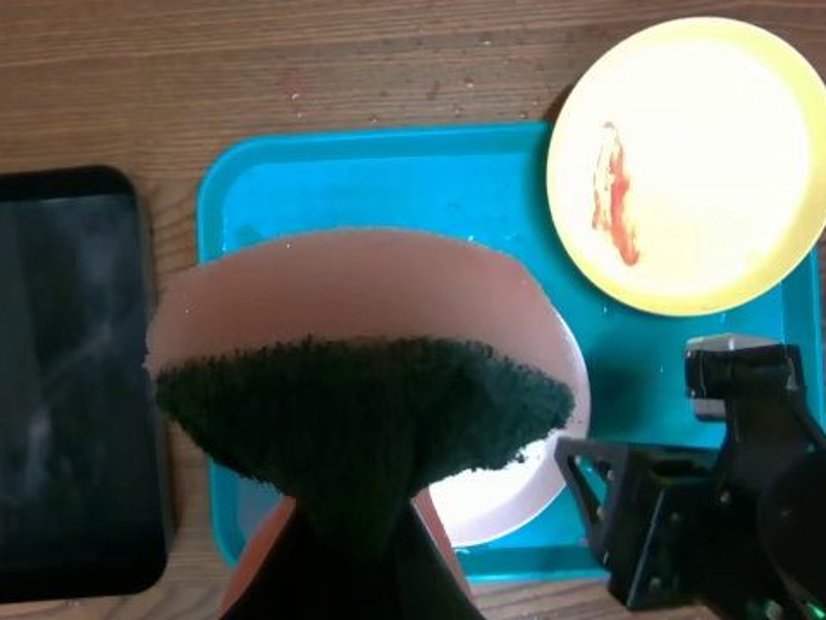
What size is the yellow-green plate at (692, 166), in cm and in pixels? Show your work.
Physical span ≈ 18.5 cm
Edge pixels: (585, 274), (802, 57)
Span in pixels = sqrt((802 - 585)^2 + (274 - 57)^2) = 307 px
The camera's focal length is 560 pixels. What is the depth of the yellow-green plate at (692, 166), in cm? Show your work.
Distance from the camera = focal length * physical span / span in pixels = 560 * 18.5 / 307 = 33.7 cm
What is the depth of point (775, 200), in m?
0.372
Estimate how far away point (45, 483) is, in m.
0.385
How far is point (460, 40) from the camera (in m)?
0.390
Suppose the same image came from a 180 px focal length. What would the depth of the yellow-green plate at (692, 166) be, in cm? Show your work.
Distance from the camera = focal length * physical span / span in pixels = 180 * 18.5 / 307 = 10.8 cm
